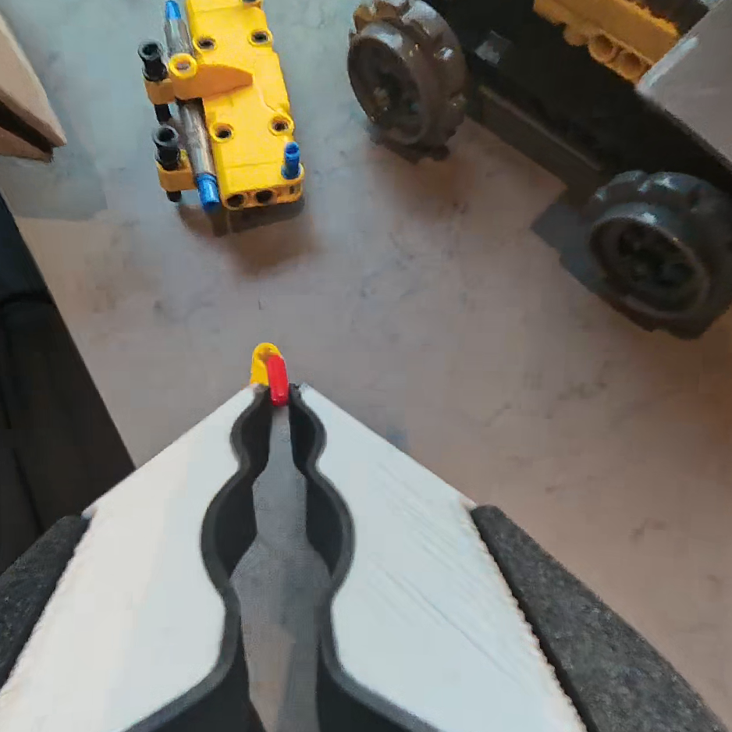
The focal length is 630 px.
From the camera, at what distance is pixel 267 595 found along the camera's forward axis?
16.1cm

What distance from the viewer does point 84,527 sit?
0.282ft

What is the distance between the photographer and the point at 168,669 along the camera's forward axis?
2.56 inches

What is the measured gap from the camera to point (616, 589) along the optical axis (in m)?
0.158

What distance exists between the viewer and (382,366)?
18.1 cm

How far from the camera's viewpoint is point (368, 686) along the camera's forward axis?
0.066 metres

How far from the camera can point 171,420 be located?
17.9cm

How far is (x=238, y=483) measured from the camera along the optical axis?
9.9 centimetres

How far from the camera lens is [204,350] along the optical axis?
0.186m
